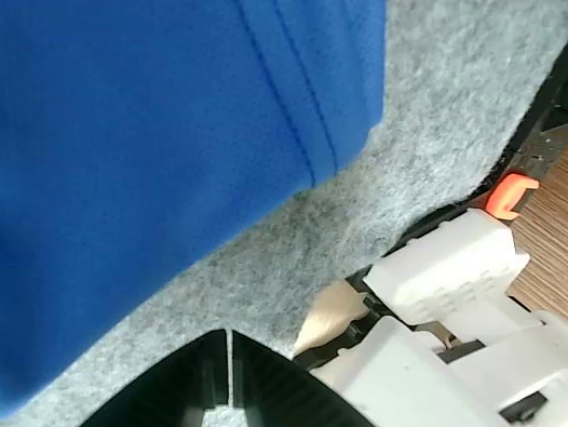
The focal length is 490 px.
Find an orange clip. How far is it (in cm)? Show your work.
Location: (512, 194)
Opposite edges: (495, 217), (524, 176)
Span in pixels = sqrt((524 - 495)^2 + (217 - 176)^2) = 50 px
Physical span ≈ 1.8 cm
Depth = focal length * physical span / span in pixels = 490 * 1.8 / 50 = 17.6 cm
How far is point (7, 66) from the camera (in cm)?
7.7
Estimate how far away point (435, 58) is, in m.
0.129
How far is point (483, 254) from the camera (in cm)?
18.2
